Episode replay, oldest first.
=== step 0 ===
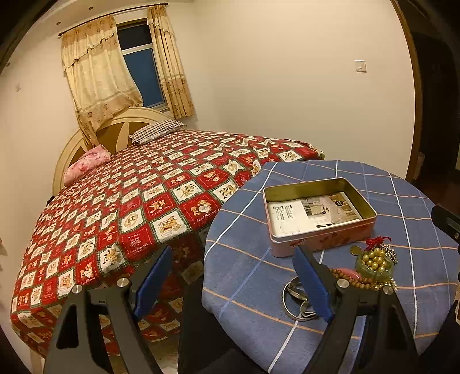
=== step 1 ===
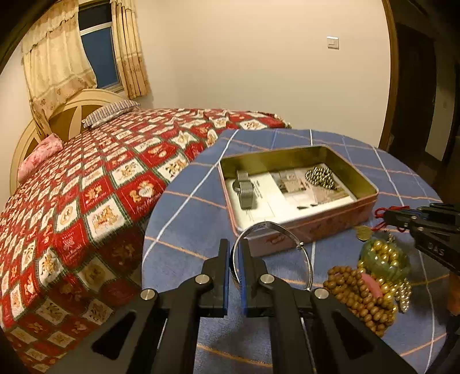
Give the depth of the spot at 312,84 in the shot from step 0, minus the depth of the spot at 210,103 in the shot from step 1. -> -0.65 m
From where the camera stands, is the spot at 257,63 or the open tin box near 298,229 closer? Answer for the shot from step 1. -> the open tin box near 298,229
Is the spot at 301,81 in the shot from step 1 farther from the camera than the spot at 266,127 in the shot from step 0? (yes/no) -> no
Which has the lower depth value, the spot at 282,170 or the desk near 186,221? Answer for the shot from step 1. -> the desk near 186,221
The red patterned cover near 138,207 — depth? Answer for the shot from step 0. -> 0.49 m
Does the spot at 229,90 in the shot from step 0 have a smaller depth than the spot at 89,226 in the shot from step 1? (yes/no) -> no
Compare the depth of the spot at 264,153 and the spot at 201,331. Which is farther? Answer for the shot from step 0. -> the spot at 264,153
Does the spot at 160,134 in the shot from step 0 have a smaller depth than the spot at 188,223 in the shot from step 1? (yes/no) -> no
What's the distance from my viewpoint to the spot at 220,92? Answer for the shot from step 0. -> 2.16 m
